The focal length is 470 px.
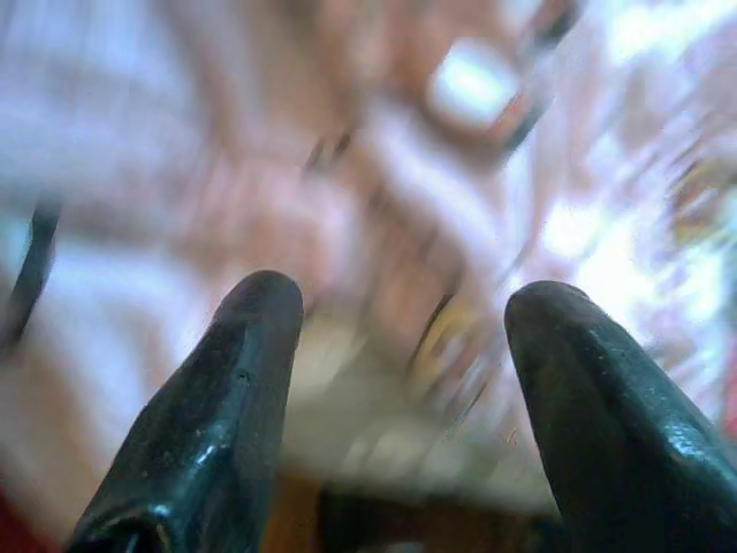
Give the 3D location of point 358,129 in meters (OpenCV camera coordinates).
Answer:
(-0.006, -0.079, 0.250)

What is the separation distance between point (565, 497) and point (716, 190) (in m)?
0.362

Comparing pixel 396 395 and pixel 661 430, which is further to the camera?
pixel 396 395

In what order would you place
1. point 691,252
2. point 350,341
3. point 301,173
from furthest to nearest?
point 691,252 → point 350,341 → point 301,173

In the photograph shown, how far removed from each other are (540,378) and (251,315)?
0.053 m

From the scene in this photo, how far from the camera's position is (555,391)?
7.8 cm

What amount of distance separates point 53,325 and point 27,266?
29 millimetres

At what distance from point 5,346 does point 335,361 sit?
16.8 centimetres

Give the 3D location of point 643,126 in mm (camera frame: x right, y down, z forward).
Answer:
(197, -109, 331)

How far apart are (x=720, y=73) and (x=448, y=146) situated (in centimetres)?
23.6

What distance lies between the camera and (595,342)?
0.233ft

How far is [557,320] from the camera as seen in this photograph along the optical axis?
0.082 m

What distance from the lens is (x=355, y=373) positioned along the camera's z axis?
0.294 meters

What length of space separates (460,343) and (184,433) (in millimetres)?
223

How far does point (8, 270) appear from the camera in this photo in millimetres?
206

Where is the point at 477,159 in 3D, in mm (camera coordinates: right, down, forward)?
(61, -67, 263)

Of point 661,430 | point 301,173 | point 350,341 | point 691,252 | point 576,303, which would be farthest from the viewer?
point 691,252

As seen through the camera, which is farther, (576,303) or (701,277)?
(701,277)

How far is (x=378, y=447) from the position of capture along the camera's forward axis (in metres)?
0.315

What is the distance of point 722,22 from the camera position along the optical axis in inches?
13.17

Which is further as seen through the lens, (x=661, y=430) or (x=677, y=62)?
(x=677, y=62)

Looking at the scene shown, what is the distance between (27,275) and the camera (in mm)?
209

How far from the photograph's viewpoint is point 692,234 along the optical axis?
0.332 metres
